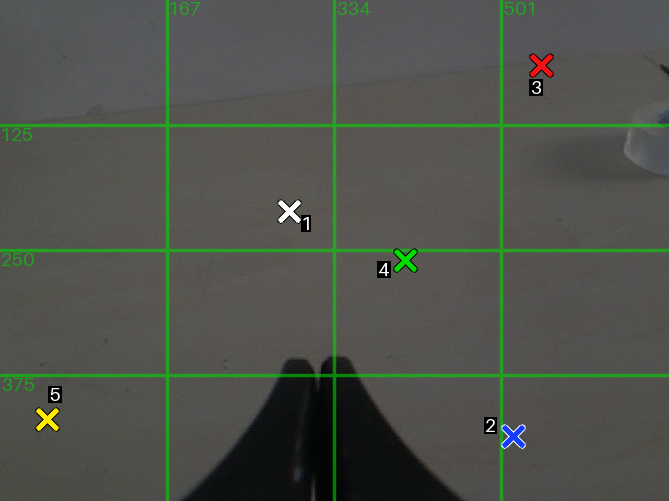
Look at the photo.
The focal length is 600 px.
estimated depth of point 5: 334 mm
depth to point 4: 424 mm
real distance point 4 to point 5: 241 mm
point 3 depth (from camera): 705 mm
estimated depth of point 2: 302 mm
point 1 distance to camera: 490 mm
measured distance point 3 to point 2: 527 mm
